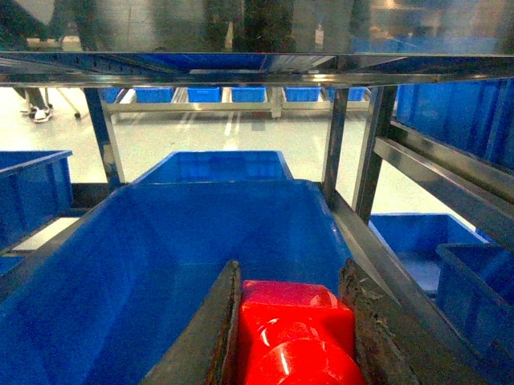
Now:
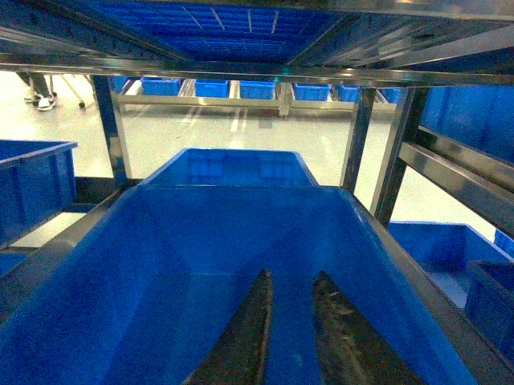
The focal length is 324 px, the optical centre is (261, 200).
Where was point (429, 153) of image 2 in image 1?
[399, 147]
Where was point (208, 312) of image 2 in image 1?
[193, 297]
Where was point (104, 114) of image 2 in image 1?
[96, 123]
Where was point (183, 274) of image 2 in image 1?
[171, 266]
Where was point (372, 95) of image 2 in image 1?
[347, 94]
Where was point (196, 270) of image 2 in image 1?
[183, 262]
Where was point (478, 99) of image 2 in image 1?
[440, 95]
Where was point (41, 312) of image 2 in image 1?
[40, 289]
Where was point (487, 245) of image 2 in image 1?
[467, 233]
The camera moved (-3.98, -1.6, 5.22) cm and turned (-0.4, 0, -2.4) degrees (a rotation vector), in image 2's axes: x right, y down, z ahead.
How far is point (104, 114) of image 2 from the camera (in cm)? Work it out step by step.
Same point in image 1: (96, 123)
Lens distortion: small
With the camera's turn undone = (96, 123) rotated by (0.4, 0, 2.4) degrees = (99, 114)
Parallax in x = 99 - 104 = -5 px, too small to triangulate
Estimated depth ≈ 82.7 cm
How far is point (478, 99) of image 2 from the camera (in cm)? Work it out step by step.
Same point in image 1: (440, 95)
Lens distortion: small
With the camera's turn undone = (440, 95) rotated by (0.4, 0, 2.4) degrees = (445, 100)
Parallax in x = 445 - 478 = -33 px
Pixels from centre = 445 - 261 = 184 px
Depth = (focal length × move right - pixels from centre × move ahead) / parallax = (324 × (-3.98) - 184 × 5.22) / (-33) = (-1289.52 - 960.48) / (-33) = -2250 / (-33) = 68.2 cm
